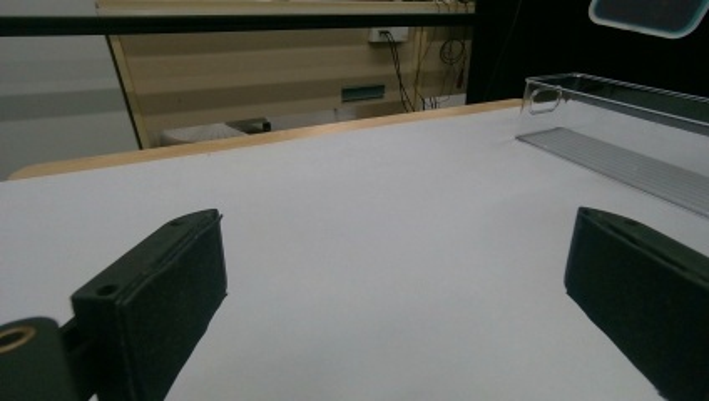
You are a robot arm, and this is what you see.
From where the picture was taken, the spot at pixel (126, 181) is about 34.1 centimetres away.
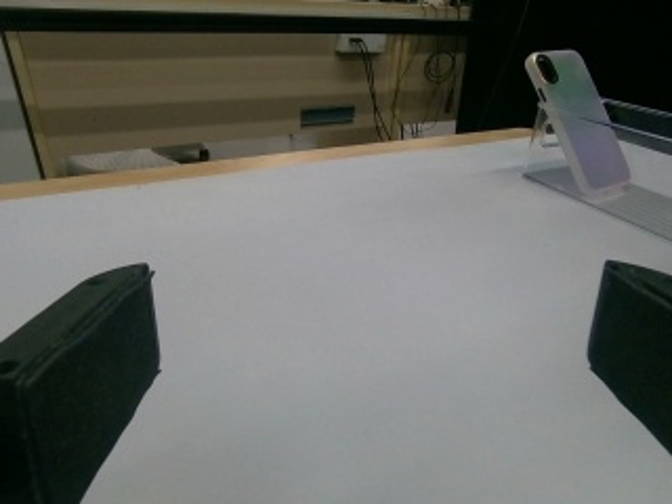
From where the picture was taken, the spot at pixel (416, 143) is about 61.1 centimetres away.
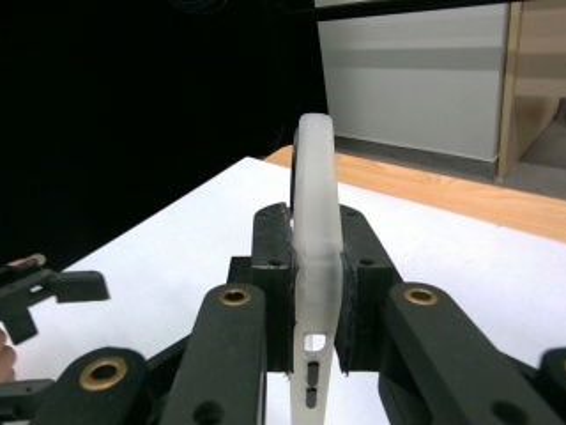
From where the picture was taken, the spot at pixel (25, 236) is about 107.8 centimetres away.
